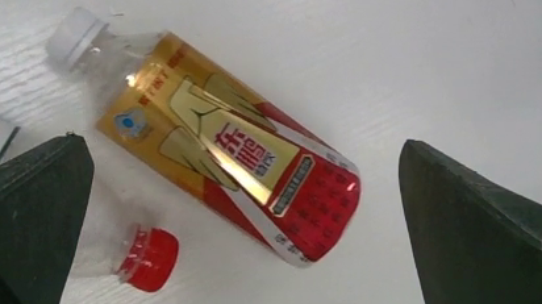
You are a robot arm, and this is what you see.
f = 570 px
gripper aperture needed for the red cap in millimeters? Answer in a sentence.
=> From the image, the width of the red cap is estimated at 23 mm.
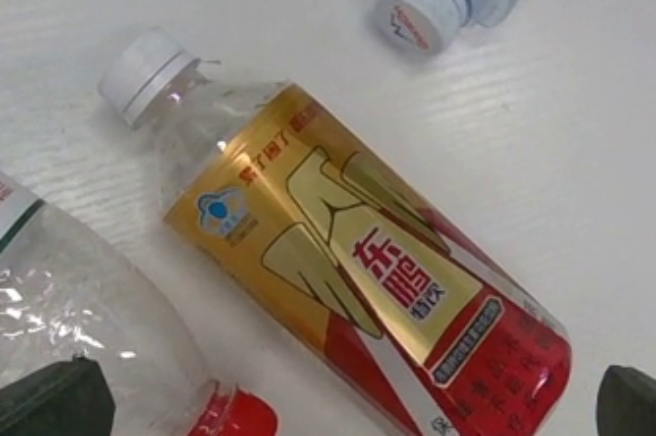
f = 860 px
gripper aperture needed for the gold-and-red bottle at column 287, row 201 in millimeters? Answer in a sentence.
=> From the image, the width of the gold-and-red bottle at column 287, row 201 is estimated at 60 mm.
